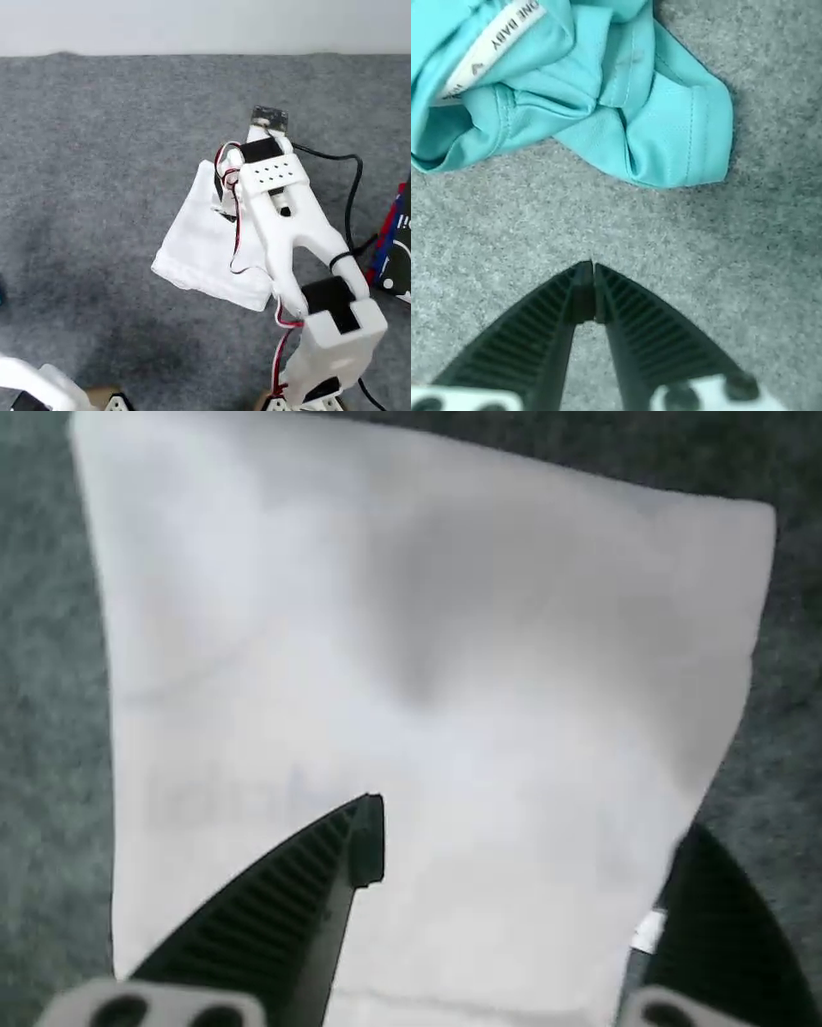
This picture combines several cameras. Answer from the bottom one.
As the crow flies, the point at 293,969 to the white shirt at 424,641 is 0.094 metres.
Between the point at 75,771 and the point at 577,596, the object deeper in the scene is the point at 75,771.
Between the white shirt at 424,641 and the point at 293,969, the one more in the foreground is the point at 293,969.
The point at 418,758 appears at a camera distance of 0.168 metres.
In this image, the depth of the point at 269,628 is roughly 0.158 metres.
The point at 219,644 is at a depth of 0.161 metres.
The distance separating the point at 75,771 and the point at 219,644 is roughly 0.065 metres.
In this image, the depth of the point at 695,863 is roughly 0.103 metres.
